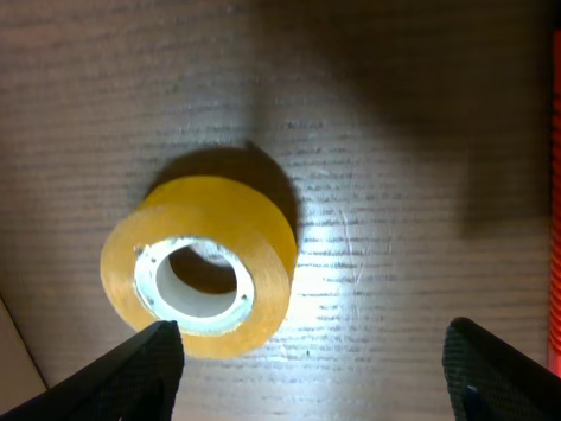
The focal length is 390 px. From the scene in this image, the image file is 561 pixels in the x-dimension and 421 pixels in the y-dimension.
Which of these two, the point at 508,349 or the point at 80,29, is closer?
the point at 508,349

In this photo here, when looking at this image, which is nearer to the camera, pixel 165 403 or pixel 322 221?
pixel 165 403

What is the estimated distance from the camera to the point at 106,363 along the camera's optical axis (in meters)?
0.07

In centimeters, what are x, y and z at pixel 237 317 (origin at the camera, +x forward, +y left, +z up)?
(11.6, 1.2, -3.2)

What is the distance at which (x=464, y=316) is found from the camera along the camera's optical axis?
0.12 meters

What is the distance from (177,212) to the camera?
10.3 centimetres

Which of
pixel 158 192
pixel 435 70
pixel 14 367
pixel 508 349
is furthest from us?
pixel 14 367

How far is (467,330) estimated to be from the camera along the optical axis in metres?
0.08

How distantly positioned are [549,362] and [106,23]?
168 mm

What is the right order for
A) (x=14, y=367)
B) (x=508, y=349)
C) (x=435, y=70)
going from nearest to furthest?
(x=508, y=349) < (x=435, y=70) < (x=14, y=367)

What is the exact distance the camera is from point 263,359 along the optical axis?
14.8cm

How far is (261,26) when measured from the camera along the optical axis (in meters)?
0.10

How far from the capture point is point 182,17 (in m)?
0.10

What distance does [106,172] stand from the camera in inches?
4.76

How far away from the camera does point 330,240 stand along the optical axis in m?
0.12

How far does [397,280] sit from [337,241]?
0.02m

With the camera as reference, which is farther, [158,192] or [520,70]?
[158,192]

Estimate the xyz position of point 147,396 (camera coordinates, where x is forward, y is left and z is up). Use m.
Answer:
(0.082, 0.027, -0.038)

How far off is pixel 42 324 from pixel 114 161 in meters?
0.08

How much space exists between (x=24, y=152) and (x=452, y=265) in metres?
0.14

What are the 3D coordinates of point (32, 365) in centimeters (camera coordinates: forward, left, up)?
(16.6, 10.1, -6.4)

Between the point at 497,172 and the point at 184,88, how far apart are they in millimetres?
89
